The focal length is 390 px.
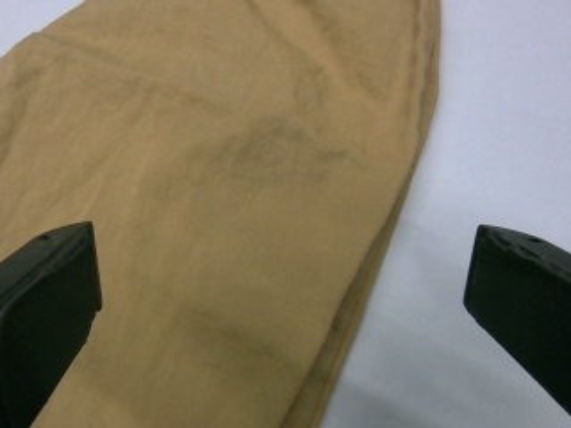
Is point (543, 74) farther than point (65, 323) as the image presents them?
Yes

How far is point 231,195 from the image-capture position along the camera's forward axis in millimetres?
149

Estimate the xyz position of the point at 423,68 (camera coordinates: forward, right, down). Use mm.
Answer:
(167, 57, -61)

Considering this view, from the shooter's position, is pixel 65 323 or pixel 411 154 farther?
pixel 411 154

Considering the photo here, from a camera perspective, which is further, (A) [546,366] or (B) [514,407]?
(B) [514,407]

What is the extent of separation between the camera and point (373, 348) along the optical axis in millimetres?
121

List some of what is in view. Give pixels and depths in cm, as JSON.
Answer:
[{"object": "tan trousers", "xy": [166, 188], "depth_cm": 15.1}]

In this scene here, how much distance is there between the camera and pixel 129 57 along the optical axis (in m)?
0.185

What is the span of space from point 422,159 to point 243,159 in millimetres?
69

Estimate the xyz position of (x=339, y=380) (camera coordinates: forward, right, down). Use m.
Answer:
(0.117, 0.016, 0.050)

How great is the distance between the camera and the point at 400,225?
0.141 m

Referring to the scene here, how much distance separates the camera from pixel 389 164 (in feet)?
0.485

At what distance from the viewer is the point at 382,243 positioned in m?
0.137

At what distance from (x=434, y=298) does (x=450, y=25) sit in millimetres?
131

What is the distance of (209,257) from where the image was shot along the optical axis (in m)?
0.137

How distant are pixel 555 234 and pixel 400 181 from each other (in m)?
0.052

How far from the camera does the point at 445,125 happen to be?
16.0cm

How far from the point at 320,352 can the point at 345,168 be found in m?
0.068
